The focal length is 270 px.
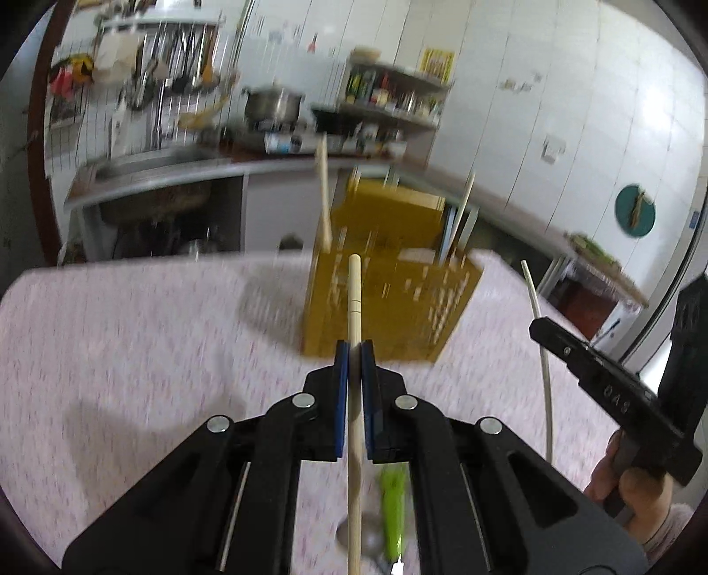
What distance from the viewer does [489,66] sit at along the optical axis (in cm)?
127.5

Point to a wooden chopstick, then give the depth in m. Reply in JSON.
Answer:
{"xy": [354, 292], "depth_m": 0.137}

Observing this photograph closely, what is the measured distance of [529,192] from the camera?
57.86 inches

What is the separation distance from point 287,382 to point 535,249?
4.380 feet

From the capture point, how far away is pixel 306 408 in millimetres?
73

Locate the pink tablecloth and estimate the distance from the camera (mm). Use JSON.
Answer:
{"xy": [133, 354], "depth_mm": 202}

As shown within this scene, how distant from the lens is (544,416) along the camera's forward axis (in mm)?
249

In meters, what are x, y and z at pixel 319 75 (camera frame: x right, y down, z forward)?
(-0.215, -1.304, 1.354)

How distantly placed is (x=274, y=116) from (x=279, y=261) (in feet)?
2.91

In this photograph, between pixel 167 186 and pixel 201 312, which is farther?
pixel 167 186

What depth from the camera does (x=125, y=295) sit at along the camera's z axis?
0.847 feet

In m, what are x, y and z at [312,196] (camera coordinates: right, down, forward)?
(-0.191, -0.398, 1.222)

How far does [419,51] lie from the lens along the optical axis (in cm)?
152.4

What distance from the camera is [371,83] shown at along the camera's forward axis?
4.856 ft

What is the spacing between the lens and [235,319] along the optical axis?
0.936ft

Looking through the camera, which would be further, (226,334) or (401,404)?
(226,334)

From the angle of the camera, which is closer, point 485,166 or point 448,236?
point 448,236

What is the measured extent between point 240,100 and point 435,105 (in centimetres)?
129.8

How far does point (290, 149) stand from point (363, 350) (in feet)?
3.45
